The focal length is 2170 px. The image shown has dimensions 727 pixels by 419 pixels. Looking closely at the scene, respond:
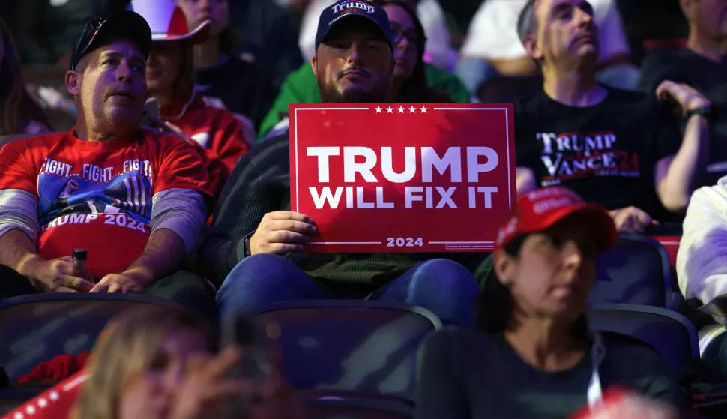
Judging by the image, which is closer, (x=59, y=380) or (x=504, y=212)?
(x=59, y=380)

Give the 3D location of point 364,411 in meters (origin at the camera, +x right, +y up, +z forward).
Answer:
(0.00, -0.44, 4.75)

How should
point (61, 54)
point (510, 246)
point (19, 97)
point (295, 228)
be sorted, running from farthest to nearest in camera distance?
point (61, 54)
point (19, 97)
point (295, 228)
point (510, 246)

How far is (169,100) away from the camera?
9312mm

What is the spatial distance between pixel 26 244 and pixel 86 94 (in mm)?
900

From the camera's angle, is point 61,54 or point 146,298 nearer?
point 146,298

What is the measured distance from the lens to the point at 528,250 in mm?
4793

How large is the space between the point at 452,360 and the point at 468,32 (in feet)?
31.1

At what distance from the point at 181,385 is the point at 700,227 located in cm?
433

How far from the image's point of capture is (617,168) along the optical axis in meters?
8.88

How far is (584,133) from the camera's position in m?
9.09

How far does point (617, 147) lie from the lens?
9.02 metres

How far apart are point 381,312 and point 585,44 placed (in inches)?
170

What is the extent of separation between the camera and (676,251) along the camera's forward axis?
790cm

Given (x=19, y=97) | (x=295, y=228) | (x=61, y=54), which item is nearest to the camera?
(x=295, y=228)

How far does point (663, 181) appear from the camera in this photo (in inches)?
349

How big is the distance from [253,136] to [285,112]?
1.55 ft

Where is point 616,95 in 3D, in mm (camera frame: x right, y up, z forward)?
(1109, 499, 9508)

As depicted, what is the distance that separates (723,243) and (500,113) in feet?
2.84

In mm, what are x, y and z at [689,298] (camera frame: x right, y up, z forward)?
(1064, -291, 7066)

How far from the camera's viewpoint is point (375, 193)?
265 inches

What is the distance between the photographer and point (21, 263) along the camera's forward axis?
672 cm
